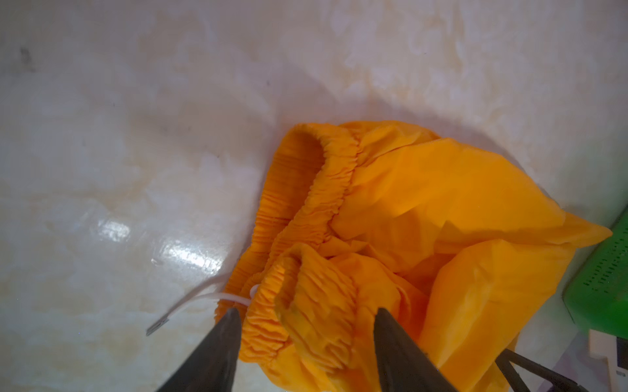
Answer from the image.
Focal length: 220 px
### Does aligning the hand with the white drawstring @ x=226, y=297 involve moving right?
No.

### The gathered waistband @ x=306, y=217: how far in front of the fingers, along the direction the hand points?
7 centimetres.

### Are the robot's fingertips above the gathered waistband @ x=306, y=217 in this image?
No.

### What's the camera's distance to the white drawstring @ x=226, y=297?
17 centimetres.

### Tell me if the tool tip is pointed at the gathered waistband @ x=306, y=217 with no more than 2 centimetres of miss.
Yes.

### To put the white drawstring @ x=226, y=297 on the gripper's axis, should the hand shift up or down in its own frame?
Down.

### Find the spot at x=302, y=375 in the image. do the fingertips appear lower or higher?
Higher.

